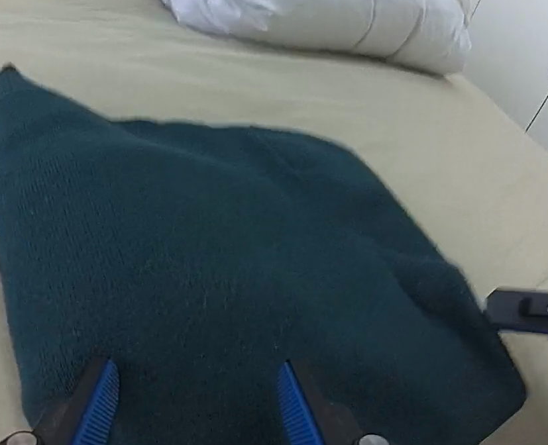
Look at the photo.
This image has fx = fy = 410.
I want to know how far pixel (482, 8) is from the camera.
I'd estimate 1.399 m.
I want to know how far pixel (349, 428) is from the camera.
I'd estimate 0.082 m.
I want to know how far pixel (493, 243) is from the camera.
I'd estimate 0.352 m.
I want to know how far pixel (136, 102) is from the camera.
I'd estimate 0.298 m.
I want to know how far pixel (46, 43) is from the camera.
I'd estimate 0.339 m.
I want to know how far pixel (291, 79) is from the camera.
I'd estimate 0.436 m.
